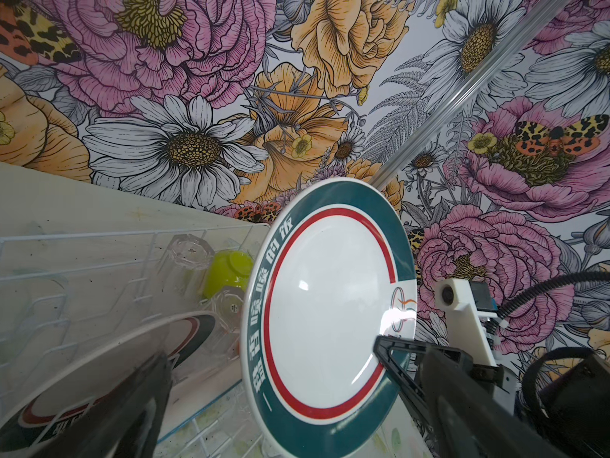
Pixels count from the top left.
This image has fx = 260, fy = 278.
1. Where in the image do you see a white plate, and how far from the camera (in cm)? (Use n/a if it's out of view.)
329,317, 21.9 centimeters
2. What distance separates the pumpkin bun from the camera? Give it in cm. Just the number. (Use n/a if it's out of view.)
n/a
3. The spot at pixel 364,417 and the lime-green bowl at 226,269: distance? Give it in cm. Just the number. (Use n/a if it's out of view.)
30.0
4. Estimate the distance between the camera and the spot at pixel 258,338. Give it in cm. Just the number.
15.6
